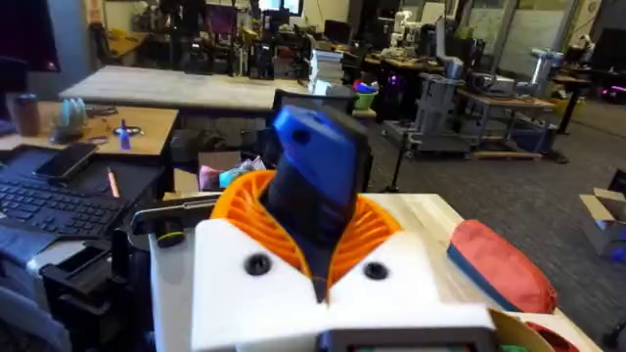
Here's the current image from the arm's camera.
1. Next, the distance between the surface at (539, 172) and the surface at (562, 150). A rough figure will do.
134 cm
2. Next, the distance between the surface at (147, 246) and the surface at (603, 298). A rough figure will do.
280 cm
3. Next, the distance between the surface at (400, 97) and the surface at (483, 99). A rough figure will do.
112 cm
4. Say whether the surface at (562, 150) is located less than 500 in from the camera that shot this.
yes
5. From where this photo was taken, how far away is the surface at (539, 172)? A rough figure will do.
413 cm
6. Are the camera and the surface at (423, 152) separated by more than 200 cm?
yes
